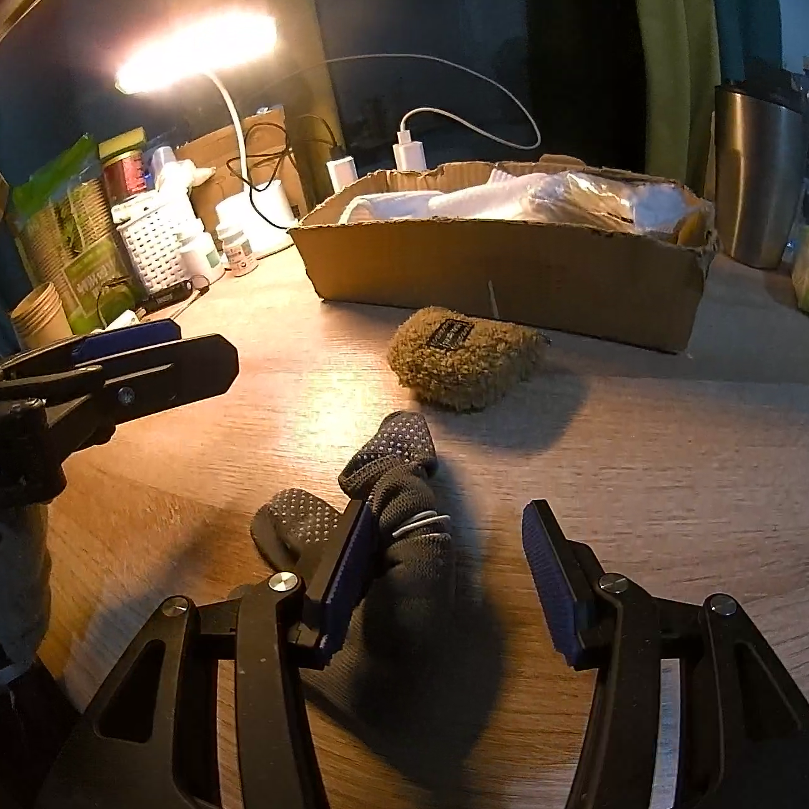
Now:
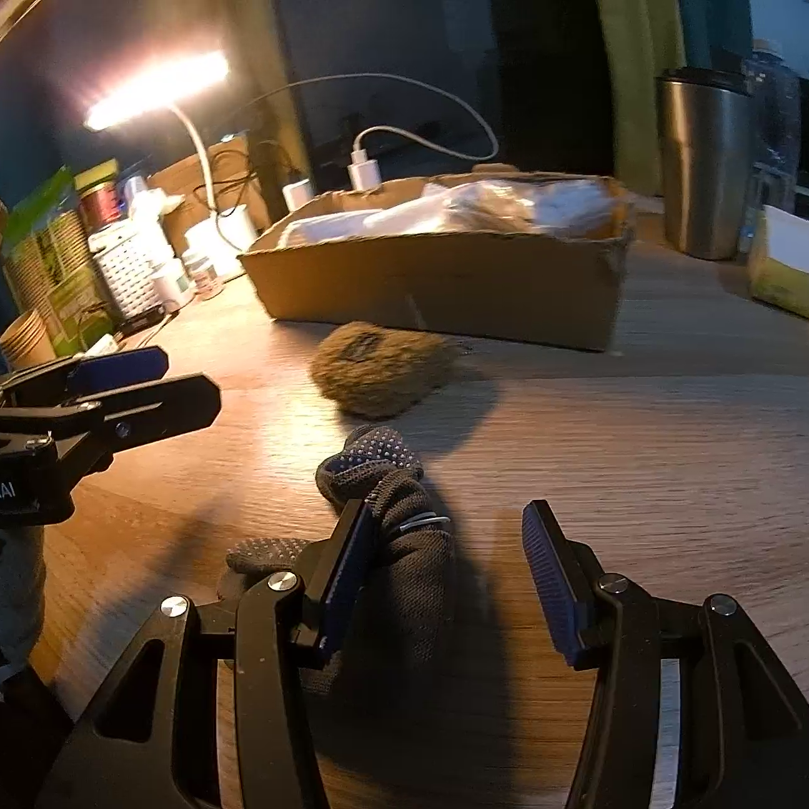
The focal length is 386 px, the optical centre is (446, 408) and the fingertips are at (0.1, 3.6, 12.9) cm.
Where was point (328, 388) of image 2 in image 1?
[415, 377]
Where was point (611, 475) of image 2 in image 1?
[696, 475]
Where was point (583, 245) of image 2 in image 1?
[678, 251]
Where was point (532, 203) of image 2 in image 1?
[629, 203]
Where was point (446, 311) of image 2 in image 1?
[522, 301]
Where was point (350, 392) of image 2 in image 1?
[442, 381]
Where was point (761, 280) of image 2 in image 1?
[808, 293]
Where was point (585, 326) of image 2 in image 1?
[665, 327]
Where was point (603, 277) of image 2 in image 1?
[692, 283]
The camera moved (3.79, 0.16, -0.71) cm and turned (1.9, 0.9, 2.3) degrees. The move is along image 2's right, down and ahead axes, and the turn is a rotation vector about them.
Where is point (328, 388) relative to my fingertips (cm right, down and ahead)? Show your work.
In image 1: (415, 377)
Lens distortion: small
Corrected for the turn = (415, 377) rotated by (-1.9, -0.9, -2.3) degrees = (408, 391)
Disparity in x = 408 − 328 = 80 px
Pixels from centre = 408 − 446 = -38 px
Depth = (focal length × move right − pixels from centre × move ahead) ÷ disparity = (386 × 3.79 − (-38) × (-0.71)) ÷ 80 = (1462.94 − 26.98) ÷ 80 = 1435.96 ÷ 80 = 17.9 cm
Right of the camera = (x − centre x) × depth ÷ focal length = (328 − 446) × 17.9 ÷ 386 = -5.5 cm
Down from the camera = (y − centre y) × depth ÷ focal length = (388 − 408) × 17.9 ÷ 386 = -0.9 cm
Offset = (right, down, depth) − fingertips = (-5.5, -0.9, 17.9) − (0.1, 3.6, 12.9) = (-5.6, -4.5, 5.0) cm
Between the fingers? no
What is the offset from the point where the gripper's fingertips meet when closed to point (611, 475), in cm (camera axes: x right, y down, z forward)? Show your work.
In image 1: (696, 475)
Lens distortion: too large to triangulate
Estimated depth ≈ 14.3 cm
Right of the camera ≈ 6.6 cm
Down from the camera ≈ 2.7 cm
Offset = (right, down, depth) − fingertips = (6.6, 2.7, 14.3) − (0.1, 3.6, 12.9) = (6.5, -0.9, 1.4) cm
Between the fingers? no
